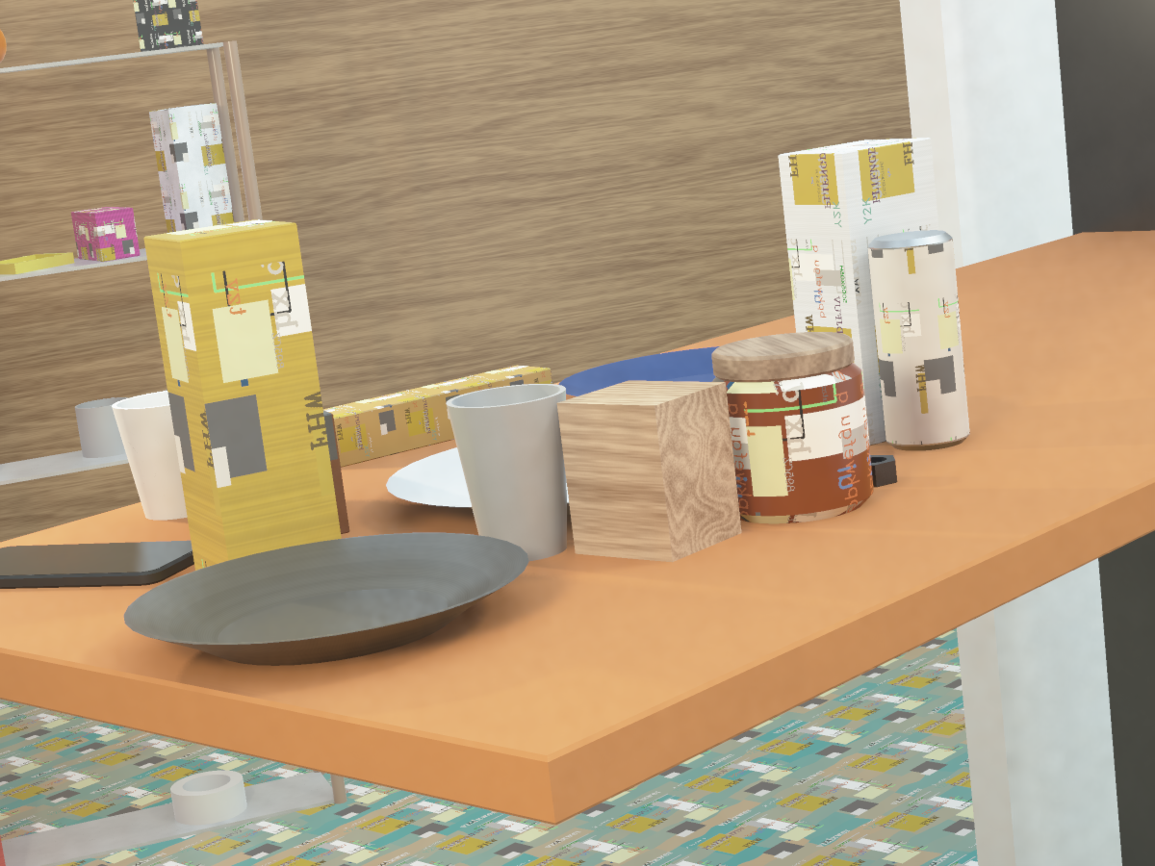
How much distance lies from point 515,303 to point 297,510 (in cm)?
335.5

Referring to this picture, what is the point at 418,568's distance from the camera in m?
1.188

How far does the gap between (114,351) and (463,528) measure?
312.0 cm

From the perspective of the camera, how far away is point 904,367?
4.502ft

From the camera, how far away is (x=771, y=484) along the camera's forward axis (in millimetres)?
1226

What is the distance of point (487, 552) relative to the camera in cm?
116.7

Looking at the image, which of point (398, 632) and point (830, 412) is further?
point (830, 412)

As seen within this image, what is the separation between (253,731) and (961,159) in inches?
64.56

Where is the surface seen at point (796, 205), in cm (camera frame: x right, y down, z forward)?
(14.3, -14.8, 143.0)

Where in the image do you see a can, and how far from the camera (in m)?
(919,340), 1.365 m

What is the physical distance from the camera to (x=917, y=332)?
4.477 ft

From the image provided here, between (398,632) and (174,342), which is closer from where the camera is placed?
(398,632)

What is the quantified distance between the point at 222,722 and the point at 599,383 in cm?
72.8

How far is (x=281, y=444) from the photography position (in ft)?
4.002

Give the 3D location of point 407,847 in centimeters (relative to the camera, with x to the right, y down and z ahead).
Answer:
(-25.0, 61.0, 322.9)

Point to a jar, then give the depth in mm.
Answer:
(796, 425), 1217 mm

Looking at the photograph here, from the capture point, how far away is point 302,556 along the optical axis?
1.211 m

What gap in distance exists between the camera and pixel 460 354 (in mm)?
4546

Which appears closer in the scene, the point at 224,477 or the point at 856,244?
the point at 224,477
